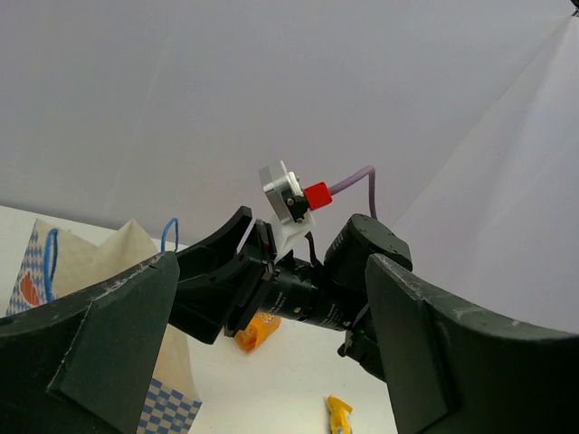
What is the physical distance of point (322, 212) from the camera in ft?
3.420

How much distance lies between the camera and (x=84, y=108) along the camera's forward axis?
688mm

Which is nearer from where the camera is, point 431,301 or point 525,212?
point 431,301

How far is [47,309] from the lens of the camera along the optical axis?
0.281 feet

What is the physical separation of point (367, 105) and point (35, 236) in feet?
2.419

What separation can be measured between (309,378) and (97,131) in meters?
0.706

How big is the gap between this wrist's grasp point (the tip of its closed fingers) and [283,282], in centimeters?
17.2

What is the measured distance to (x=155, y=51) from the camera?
2.180 feet

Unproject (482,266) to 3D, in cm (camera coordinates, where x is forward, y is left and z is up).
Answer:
(89.0, -50.6, -11.6)

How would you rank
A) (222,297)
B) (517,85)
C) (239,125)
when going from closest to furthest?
(222,297)
(239,125)
(517,85)

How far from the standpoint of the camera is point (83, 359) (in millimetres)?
82

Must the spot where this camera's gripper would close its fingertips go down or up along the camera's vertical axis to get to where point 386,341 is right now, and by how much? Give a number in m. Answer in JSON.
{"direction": "down", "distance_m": 0.024}

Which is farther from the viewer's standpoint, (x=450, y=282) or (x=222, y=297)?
(x=450, y=282)

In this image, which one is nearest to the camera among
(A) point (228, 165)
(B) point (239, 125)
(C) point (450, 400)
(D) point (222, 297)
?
(C) point (450, 400)

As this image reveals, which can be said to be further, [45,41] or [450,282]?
[450,282]

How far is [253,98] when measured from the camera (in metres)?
0.776

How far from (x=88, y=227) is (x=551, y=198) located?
1.066 meters

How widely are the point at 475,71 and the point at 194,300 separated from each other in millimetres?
930

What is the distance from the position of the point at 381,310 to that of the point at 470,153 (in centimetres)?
101.4

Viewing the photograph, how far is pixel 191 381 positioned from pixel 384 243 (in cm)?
23.7

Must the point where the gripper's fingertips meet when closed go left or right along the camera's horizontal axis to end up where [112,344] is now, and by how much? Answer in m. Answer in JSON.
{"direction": "left", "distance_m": 0.040}

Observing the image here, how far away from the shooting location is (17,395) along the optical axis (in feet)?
0.210

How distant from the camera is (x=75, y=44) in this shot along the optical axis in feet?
2.035

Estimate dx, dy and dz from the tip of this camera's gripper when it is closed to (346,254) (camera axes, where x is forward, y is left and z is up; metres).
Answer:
(0.170, -0.062, -0.014)

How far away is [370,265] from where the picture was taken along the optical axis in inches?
5.64

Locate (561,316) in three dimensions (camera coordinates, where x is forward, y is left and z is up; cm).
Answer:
(73.2, -58.2, -19.9)

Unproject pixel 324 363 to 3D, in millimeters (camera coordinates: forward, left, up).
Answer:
(871, -103, -353)
